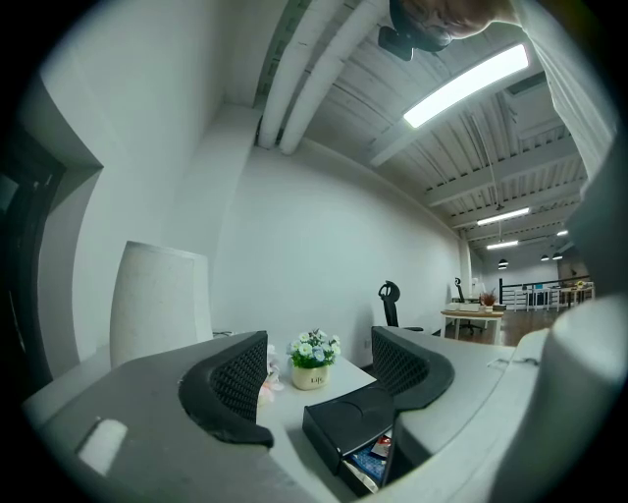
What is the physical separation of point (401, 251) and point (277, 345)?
1.89 meters

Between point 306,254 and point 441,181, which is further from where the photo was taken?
point 441,181

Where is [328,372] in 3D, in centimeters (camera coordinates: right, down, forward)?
(4.3, 40.2, 40.9)

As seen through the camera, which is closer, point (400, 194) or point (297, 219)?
point (297, 219)

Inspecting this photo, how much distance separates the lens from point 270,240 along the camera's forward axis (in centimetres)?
117.3

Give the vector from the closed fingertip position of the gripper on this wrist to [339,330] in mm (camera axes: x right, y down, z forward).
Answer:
(221, 707, 1205)

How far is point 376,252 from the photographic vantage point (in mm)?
1665

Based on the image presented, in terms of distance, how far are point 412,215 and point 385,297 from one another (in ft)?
5.80

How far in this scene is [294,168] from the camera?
1.35 m

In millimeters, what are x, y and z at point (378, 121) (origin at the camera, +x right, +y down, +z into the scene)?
(728, -1506, 1305)

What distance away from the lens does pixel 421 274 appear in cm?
206.6

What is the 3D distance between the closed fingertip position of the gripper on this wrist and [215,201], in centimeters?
106.0

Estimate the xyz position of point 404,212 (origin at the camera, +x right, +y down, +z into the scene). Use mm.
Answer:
(1394, -606, 2063)

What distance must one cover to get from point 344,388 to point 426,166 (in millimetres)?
2863

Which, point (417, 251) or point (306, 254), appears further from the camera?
point (417, 251)

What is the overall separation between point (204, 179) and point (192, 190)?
111 mm

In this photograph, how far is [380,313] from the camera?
1.58 metres

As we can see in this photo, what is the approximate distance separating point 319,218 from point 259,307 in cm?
94.0

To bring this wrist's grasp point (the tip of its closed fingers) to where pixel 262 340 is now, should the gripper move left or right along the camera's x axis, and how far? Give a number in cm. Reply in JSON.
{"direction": "left", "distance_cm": 4.2}

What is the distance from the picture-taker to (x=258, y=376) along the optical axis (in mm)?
72

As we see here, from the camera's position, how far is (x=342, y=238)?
1483 mm

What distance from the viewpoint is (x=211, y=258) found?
791mm

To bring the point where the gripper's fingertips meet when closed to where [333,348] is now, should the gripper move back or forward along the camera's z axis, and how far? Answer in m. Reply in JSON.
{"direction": "forward", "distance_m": 0.288}

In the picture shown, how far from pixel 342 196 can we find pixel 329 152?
21.80 inches

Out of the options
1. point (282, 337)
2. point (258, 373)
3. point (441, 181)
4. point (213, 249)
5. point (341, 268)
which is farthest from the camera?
point (441, 181)

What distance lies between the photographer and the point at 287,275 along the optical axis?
47.19 inches

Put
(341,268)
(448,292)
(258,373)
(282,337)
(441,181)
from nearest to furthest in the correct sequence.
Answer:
(258,373) < (282,337) < (341,268) < (441,181) < (448,292)
